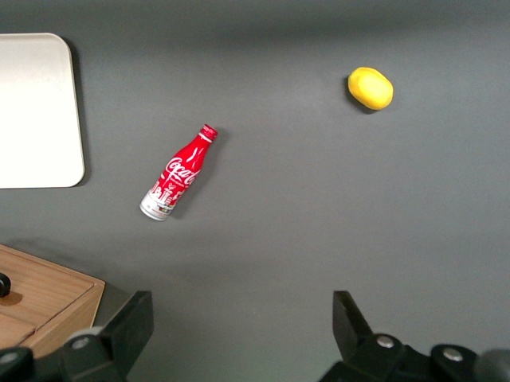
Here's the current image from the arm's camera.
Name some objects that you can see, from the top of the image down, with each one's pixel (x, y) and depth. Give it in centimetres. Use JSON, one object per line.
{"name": "yellow lemon", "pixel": [367, 85], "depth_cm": 49.5}
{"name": "white tray", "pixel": [41, 142], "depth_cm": 55.8}
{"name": "red Coca-Cola bottle", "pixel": [178, 174], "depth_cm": 51.2}
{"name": "wooden box", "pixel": [47, 302], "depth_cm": 50.5}

